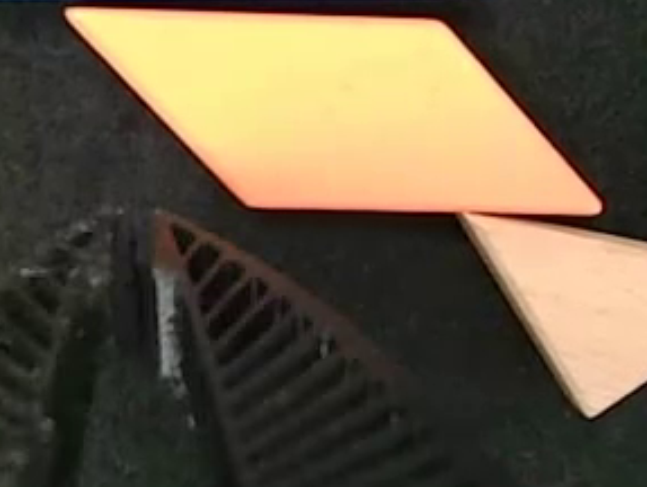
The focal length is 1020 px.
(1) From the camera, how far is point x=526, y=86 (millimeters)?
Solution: Roughly 146 mm
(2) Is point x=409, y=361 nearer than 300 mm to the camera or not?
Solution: Yes
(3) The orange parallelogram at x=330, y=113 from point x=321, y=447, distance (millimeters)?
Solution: Roughly 52 mm
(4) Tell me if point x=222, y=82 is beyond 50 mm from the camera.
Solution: Yes
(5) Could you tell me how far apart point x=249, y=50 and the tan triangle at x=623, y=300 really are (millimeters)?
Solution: Roughly 63 mm
